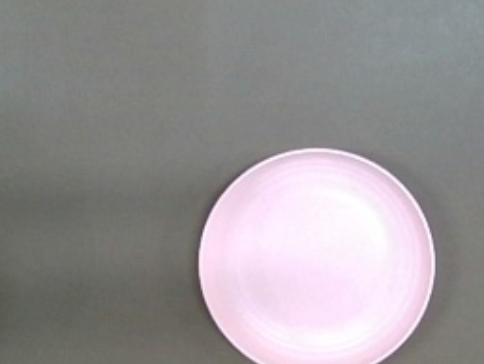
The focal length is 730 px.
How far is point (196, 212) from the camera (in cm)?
62.7
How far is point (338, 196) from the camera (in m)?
0.617
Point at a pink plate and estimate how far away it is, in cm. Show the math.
Location: (317, 263)
Edges: (233, 181), (399, 346)
Apparent size = √((399 − 233)² + (346 − 181)²) = 234 px
True size ≈ 19.9 cm
Depth = focal length × true size ÷ apparent size = 730 × 19.9 ÷ 234 = 62.1 cm
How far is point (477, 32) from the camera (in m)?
0.609
